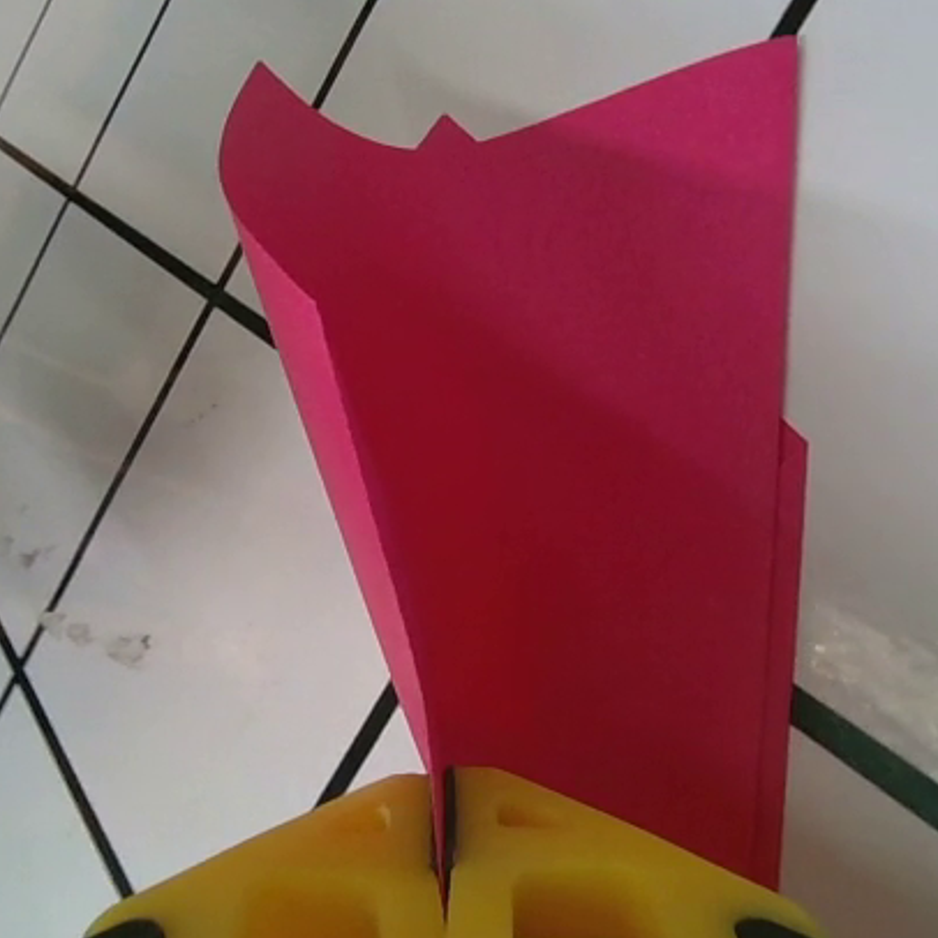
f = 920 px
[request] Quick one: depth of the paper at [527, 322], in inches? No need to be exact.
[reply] 5 inches
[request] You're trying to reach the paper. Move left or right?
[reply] right
